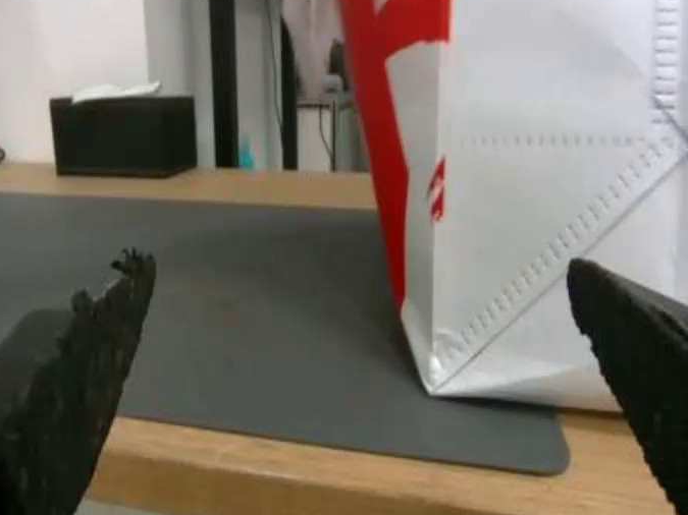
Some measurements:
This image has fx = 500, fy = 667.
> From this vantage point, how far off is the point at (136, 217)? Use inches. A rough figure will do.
Its depth is about 22 inches.
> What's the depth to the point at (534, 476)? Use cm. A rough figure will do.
Roughly 24 centimetres from the viewpoint.
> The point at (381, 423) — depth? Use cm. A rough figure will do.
It's about 26 centimetres away.
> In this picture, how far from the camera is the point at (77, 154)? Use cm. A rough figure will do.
Approximately 79 centimetres.
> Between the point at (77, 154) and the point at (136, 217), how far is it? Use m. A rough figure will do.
I'd say 0.31 metres.
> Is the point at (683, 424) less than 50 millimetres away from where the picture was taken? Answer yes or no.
no
